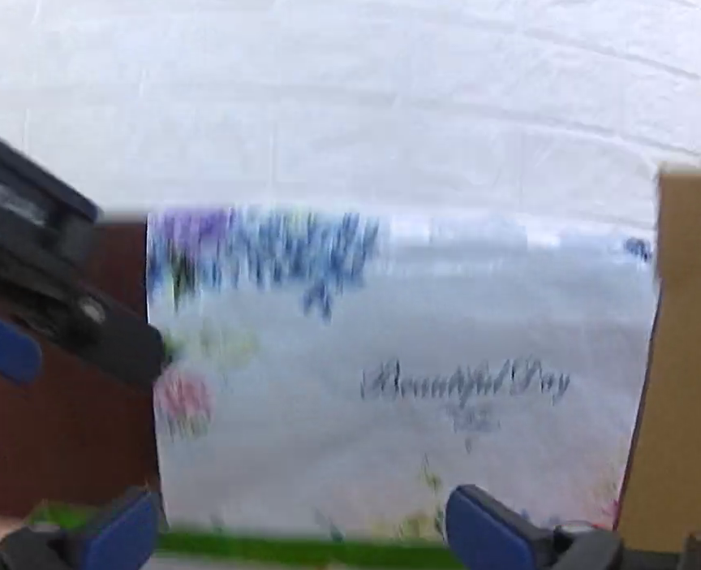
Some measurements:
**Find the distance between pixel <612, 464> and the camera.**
About 46.2 cm from the camera.

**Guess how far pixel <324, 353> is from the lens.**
Its depth is about 43.0 cm.

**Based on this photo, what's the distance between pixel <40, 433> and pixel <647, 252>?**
Approximately 50.7 cm.

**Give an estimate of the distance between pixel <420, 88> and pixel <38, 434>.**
It comes to 40.0 cm.

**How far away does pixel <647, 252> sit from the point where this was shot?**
Close to 45.5 cm.

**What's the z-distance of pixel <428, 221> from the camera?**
44.2 cm, roughly.

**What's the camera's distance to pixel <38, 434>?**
Around 41.7 cm.

